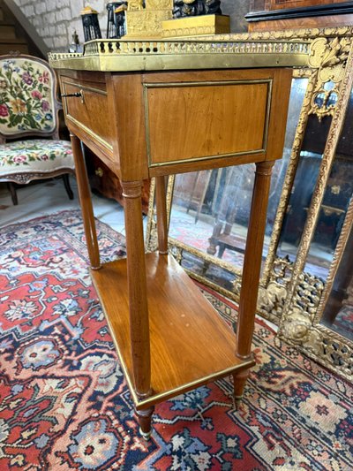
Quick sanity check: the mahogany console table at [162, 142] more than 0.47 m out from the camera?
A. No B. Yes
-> B
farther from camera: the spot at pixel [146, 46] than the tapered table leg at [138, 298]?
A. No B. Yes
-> A
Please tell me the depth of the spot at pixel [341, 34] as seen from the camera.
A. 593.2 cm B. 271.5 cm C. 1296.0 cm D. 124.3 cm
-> D
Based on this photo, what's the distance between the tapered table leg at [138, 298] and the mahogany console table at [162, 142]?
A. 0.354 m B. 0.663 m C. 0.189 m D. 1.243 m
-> A
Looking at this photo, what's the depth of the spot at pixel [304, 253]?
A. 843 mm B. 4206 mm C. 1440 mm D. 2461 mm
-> C
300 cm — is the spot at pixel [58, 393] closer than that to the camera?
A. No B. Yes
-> B
